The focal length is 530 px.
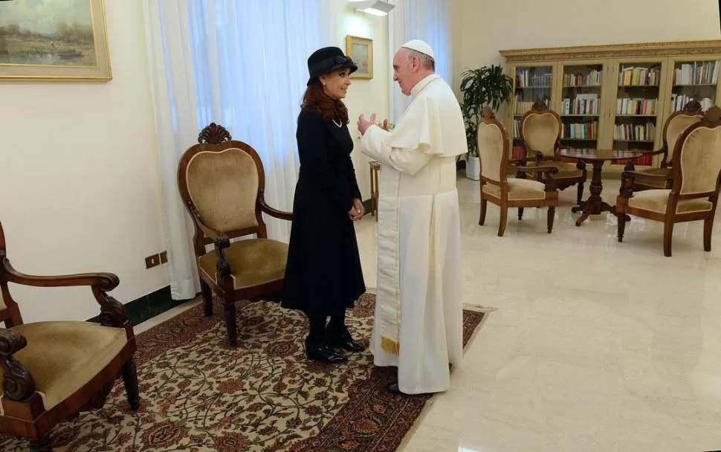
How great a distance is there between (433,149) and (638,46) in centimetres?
646

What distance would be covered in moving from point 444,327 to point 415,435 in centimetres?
48

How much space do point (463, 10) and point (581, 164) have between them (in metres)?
4.04

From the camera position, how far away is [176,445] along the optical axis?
86.3 inches

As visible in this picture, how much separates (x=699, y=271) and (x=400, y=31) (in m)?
4.05

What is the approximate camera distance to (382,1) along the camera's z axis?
553 centimetres

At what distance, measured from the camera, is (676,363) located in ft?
9.05

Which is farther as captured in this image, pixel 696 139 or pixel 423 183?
pixel 696 139

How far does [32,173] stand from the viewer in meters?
2.71

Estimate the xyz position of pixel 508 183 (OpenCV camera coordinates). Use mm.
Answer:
(1460, -421, 5223)

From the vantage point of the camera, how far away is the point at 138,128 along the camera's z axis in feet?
10.7

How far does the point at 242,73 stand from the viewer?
3.82 meters

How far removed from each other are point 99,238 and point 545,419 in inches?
101

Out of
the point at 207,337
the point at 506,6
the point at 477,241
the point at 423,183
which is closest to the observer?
the point at 423,183

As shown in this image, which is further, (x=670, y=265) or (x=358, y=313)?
(x=670, y=265)

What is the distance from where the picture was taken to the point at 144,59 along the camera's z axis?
10.6 ft

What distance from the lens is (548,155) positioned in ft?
21.5

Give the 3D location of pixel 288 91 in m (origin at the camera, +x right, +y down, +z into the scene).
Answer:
(-0.58, -1.08, 4.25)

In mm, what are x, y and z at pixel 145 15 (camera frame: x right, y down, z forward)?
(-1292, -1260, 3184)

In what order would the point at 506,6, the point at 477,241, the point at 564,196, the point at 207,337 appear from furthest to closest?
the point at 506,6 → the point at 564,196 → the point at 477,241 → the point at 207,337

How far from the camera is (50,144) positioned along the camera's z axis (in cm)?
278

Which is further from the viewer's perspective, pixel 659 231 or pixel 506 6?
pixel 506 6

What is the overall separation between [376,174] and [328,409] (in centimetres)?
367
